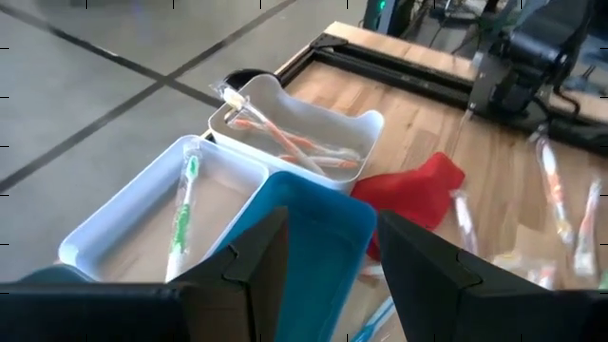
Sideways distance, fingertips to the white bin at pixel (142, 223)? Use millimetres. left 203
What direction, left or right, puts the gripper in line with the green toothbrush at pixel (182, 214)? left
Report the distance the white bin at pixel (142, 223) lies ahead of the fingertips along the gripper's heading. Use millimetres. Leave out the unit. 221
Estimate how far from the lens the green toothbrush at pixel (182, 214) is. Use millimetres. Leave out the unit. 355
